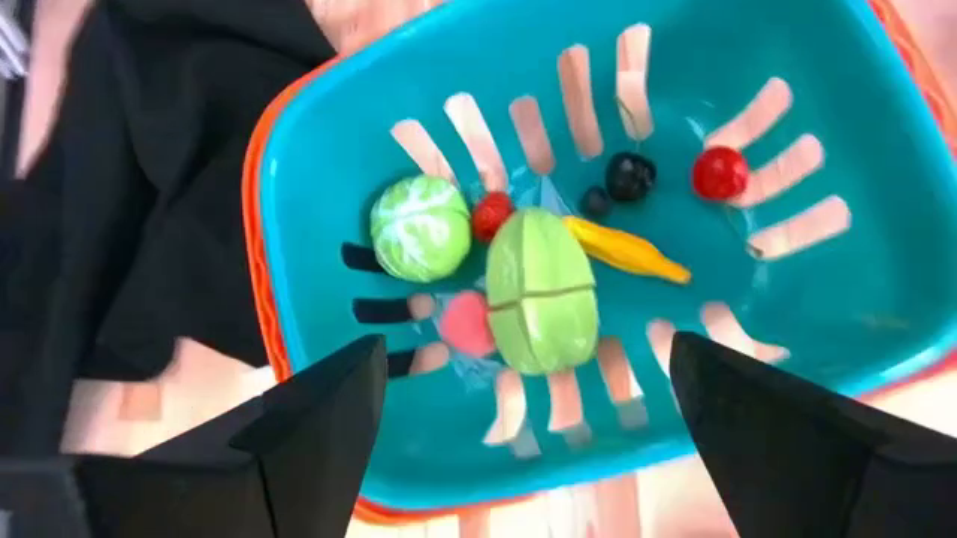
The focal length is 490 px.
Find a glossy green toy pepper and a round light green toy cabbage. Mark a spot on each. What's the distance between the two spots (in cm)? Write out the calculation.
Glossy green toy pepper: pixel (540, 278), depth ≈ 20.8 cm
Round light green toy cabbage: pixel (420, 209), depth ≈ 22.5 cm
Offset in the image plane ≈ 6.2 cm
Depth offset = 22.5 − 20.8 = 1.7 cm
Distance = √(offset in the image plane² + depth offset²) = √(6.2² + 1.7²) = 6.4 cm
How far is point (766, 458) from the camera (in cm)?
7.5
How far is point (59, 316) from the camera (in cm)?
27.7
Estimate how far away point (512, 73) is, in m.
0.207
